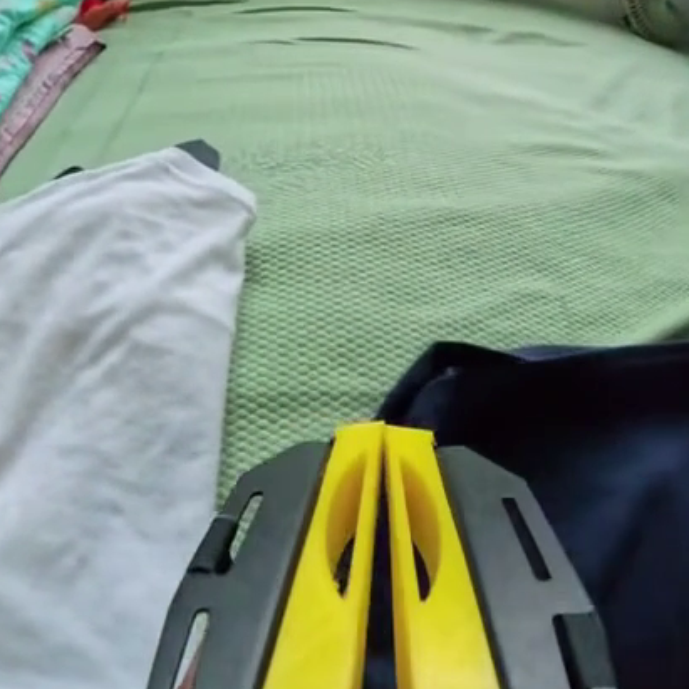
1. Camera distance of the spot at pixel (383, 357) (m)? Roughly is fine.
0.34 meters
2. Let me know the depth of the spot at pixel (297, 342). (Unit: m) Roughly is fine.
0.34 meters
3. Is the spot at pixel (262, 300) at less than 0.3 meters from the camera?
No
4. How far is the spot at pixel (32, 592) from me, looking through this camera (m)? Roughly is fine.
0.21 meters
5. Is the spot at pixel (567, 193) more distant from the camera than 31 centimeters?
Yes
